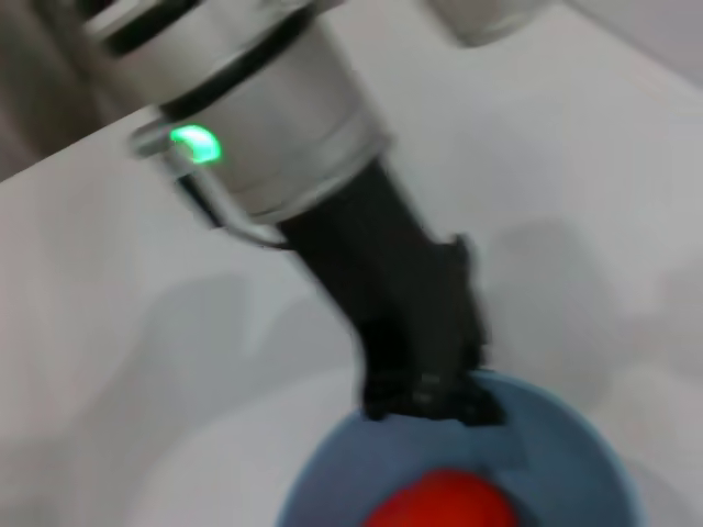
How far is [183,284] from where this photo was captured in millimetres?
493

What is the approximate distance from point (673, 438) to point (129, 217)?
0.428 metres

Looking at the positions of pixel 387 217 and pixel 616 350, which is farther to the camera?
pixel 616 350

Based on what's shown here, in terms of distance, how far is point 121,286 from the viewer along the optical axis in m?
0.507

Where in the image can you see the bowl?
(588, 445)

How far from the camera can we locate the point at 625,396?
36.7cm

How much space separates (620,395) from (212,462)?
0.238 meters

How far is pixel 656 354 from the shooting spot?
377mm

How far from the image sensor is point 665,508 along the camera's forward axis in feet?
1.081

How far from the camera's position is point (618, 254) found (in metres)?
0.420

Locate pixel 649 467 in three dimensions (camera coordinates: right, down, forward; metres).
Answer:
(0.148, 0.103, 0.343)

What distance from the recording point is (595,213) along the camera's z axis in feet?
1.451

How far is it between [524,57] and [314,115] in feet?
1.265

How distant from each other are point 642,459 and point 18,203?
0.538 metres

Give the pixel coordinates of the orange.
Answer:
[445,504]

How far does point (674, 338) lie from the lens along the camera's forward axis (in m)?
0.380

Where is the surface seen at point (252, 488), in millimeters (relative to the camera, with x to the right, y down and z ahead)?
(-61, 128, 385)

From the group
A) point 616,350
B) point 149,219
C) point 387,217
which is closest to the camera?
point 387,217

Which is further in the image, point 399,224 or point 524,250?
point 524,250
